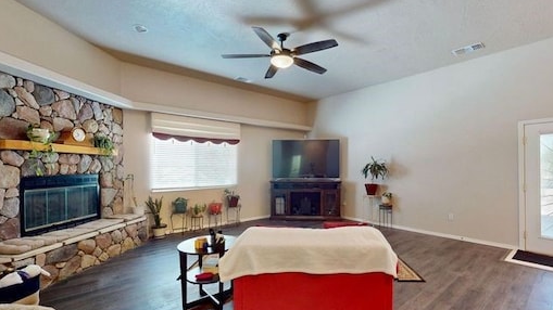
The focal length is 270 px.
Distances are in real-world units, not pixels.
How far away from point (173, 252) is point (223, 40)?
3.24 metres

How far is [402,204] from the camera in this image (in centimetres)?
550

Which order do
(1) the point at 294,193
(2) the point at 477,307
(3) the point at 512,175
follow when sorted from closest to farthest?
(2) the point at 477,307 → (3) the point at 512,175 → (1) the point at 294,193

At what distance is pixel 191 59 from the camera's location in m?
4.79

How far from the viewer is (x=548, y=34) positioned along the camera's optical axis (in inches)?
143

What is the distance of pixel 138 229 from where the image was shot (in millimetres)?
4689

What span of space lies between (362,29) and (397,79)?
2.45 m

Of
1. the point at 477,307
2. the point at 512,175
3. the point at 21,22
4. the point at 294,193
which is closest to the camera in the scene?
the point at 477,307

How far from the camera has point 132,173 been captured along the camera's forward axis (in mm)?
5123

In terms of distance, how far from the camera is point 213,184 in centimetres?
618

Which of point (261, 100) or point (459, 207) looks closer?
point (459, 207)

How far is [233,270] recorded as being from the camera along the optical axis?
208cm

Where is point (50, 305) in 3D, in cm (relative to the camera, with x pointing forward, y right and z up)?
(275, -218, -147)

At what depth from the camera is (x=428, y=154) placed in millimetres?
5155

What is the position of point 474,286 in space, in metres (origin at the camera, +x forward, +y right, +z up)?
(2.82, 2.18, -1.46)

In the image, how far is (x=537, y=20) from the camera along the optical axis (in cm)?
329

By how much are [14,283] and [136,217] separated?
214 cm

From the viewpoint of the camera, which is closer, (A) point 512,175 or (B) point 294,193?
(A) point 512,175

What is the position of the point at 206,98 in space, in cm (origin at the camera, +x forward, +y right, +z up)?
(606, -147, 121)

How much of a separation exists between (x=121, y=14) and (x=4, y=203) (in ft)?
8.11

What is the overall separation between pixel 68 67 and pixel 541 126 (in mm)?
6756

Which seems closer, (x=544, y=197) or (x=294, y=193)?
(x=544, y=197)

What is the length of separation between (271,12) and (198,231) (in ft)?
14.1
